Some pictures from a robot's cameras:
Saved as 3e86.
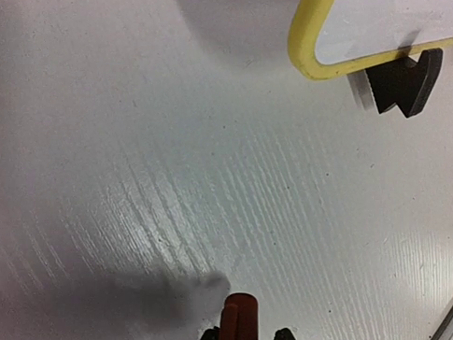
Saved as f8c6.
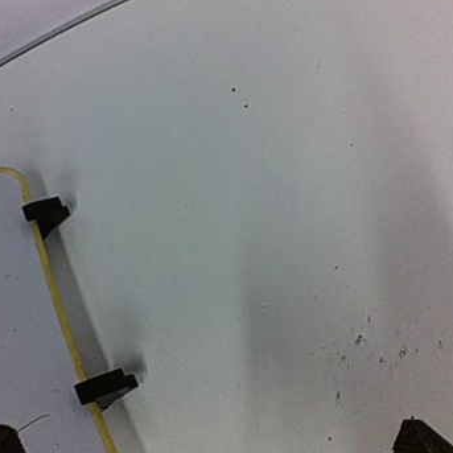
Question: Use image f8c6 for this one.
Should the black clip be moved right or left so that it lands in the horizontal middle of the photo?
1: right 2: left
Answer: 1: right

